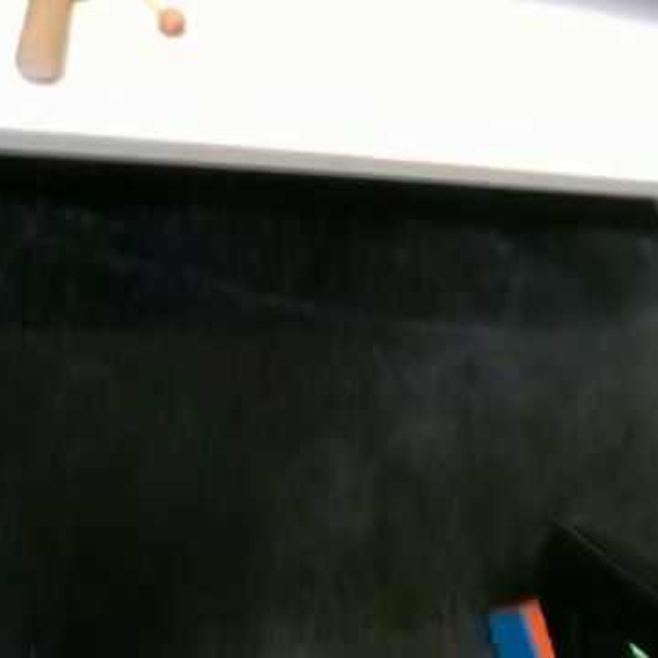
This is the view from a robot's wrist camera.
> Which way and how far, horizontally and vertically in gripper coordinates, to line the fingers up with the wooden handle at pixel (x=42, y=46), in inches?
3.4 in left, 2.5 in up
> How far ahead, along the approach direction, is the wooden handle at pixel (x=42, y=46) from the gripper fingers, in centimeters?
18.9 cm
